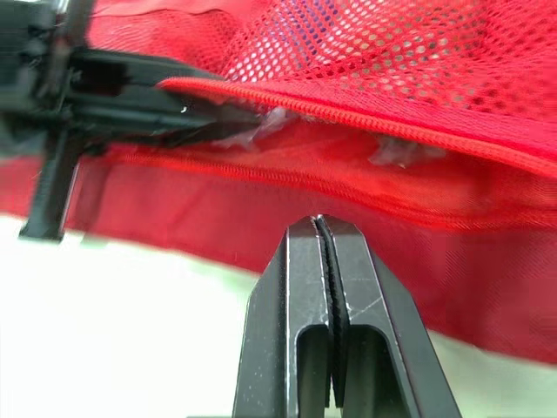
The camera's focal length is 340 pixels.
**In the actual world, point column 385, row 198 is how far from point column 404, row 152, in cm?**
1.9 centimetres

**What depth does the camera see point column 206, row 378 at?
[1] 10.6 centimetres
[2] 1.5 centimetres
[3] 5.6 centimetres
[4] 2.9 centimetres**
1

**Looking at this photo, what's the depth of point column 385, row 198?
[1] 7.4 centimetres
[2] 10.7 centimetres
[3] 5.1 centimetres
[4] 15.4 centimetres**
2

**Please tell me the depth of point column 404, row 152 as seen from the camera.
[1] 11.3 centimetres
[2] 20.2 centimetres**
1

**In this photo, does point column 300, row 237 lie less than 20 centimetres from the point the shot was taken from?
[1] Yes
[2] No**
1

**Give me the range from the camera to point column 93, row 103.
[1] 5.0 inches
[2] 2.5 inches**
1

